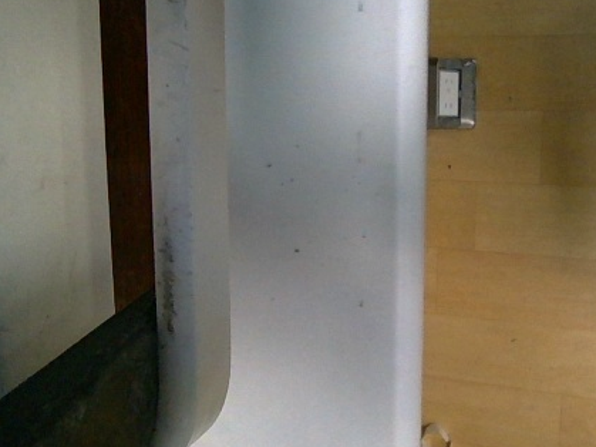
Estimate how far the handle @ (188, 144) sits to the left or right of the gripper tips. 4cm to the left
